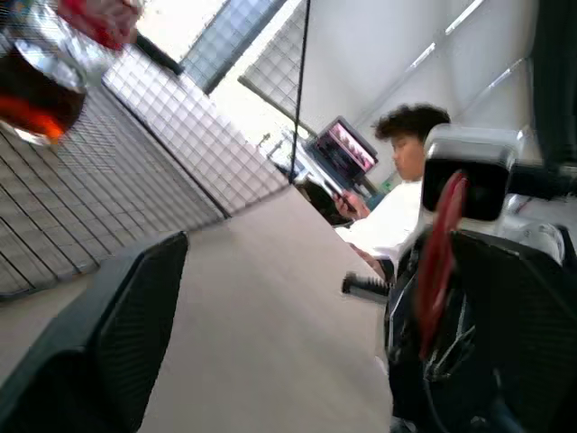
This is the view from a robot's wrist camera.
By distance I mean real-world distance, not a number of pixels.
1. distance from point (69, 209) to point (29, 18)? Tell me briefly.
The 3D distance between point (69, 209) and point (29, 18) comes to 0.112 m.
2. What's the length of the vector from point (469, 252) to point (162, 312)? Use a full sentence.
The direct distance between point (469, 252) and point (162, 312) works out to 0.077 m.
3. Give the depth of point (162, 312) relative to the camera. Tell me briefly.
Along the camera's viewing axis, point (162, 312) is 0.079 m out.
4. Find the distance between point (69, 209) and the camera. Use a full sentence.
From the viewpoint of this photo, point (69, 209) is 0.204 m away.
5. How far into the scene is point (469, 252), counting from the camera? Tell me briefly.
The camera's distance to point (469, 252) comes out to 0.093 m.
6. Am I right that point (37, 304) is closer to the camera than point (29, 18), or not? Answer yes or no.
Yes
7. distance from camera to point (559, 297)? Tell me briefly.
The z-distance from the camera to point (559, 297) is 0.065 m.
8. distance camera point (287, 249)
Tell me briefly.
Point (287, 249) has a depth from the camera of 0.402 m.
